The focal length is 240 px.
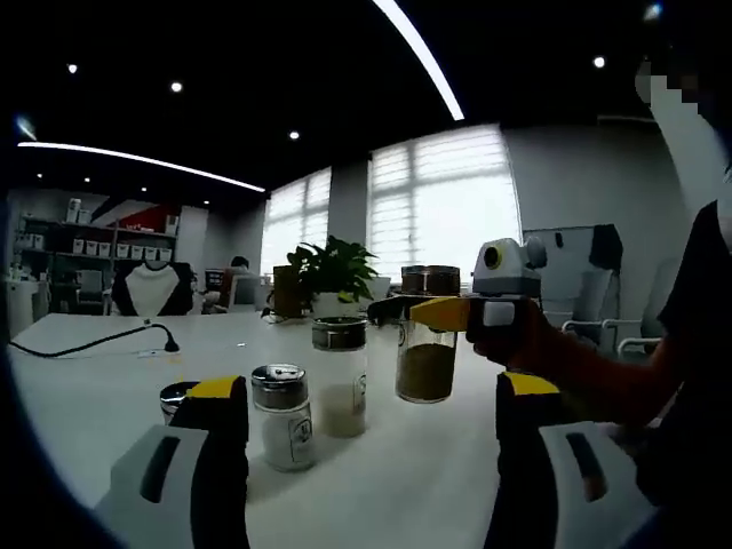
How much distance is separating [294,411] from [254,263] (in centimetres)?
454.0

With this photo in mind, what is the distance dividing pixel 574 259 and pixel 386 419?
6.711 feet

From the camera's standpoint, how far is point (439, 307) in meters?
0.164

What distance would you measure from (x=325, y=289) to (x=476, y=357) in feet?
2.188

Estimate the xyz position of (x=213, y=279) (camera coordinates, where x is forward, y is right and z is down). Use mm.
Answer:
(2681, -2122, 92)

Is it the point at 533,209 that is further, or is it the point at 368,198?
the point at 368,198

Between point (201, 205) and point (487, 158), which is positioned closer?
point (487, 158)

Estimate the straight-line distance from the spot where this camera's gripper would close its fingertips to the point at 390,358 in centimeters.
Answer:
39.6

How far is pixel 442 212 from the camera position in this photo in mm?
2404

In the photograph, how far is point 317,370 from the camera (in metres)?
0.211

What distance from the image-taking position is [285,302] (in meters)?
1.055

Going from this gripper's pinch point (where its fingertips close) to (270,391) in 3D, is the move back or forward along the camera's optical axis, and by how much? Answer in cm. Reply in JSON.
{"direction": "forward", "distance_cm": 2.0}

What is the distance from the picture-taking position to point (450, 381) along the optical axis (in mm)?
188

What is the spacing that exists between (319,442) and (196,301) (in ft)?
9.022

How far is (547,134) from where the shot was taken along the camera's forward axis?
168.8cm

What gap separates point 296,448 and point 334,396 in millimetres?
67

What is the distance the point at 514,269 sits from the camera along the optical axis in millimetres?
217

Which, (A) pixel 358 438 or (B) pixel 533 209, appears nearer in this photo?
(A) pixel 358 438

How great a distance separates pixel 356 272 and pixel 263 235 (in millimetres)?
3721

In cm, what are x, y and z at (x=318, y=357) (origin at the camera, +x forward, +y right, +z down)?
(21.2, -5.2, 7.9)

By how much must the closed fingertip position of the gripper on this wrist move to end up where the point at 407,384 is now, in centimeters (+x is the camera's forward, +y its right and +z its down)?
(6.5, 3.2, 4.6)

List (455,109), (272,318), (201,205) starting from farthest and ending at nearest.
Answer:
1. (201,205)
2. (455,109)
3. (272,318)

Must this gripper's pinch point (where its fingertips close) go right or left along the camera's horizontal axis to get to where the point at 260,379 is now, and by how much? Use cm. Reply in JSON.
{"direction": "left", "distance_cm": 7.9}

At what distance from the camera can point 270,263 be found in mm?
3914

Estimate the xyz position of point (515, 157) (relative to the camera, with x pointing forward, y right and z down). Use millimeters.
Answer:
(1922, 1432, -1166)

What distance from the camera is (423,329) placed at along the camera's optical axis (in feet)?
0.604

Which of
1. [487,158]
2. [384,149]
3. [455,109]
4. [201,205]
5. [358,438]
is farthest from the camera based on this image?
[201,205]
